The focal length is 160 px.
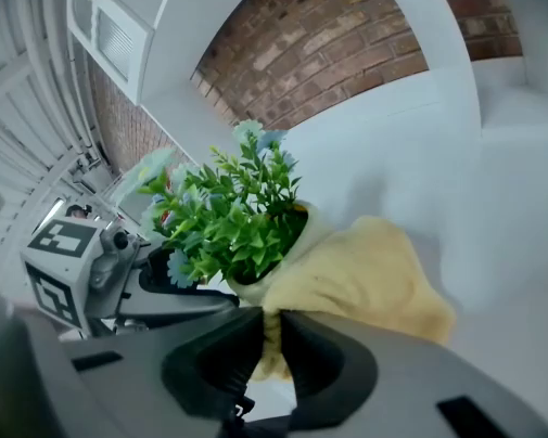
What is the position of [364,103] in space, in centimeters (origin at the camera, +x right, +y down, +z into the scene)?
(24.3, -31.3, 36.2)

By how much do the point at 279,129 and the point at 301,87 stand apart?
0.662ft

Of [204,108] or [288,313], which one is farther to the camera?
[204,108]

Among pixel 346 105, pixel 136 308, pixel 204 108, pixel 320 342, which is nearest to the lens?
pixel 320 342

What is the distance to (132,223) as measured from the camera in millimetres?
1859

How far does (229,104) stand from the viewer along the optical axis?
25.72 inches

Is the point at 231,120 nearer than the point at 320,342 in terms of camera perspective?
No

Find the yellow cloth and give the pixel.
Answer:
[364,275]

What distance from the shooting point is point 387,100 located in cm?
31.1

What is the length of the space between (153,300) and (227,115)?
842 millimetres

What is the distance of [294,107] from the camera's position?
55.5 centimetres

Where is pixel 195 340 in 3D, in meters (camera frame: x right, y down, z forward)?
(-0.032, 0.050, 0.054)

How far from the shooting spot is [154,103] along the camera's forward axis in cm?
44.8

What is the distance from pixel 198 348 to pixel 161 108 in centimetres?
72.9

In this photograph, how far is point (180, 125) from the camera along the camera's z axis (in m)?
0.521

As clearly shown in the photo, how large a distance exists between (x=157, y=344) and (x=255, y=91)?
0.759 meters

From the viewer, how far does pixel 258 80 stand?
0.517 m

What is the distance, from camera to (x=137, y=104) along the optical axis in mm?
410
